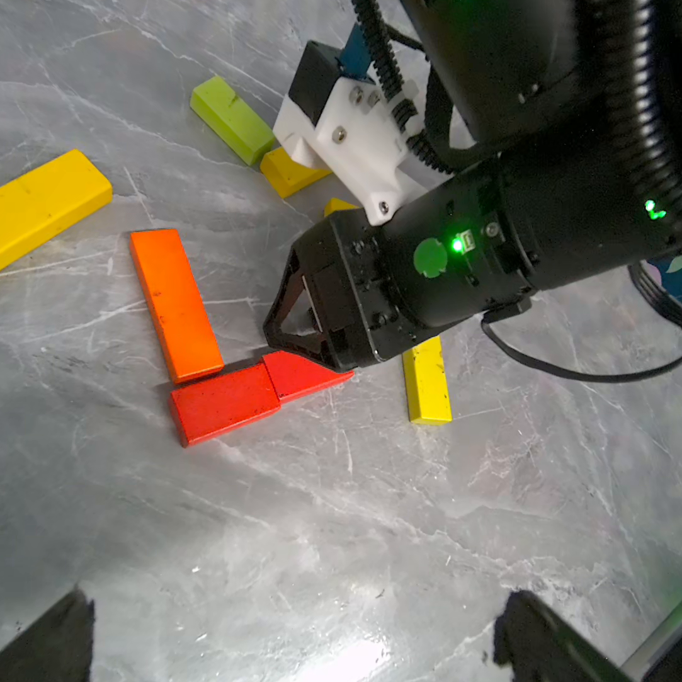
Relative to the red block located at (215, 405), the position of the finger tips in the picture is lower.
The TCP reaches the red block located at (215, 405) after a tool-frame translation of 52 mm left, 36 mm down and 144 mm forward.
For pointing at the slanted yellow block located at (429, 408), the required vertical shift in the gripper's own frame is down.
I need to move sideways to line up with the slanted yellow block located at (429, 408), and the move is 90 mm right.
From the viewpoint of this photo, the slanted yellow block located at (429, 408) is 308 mm away.
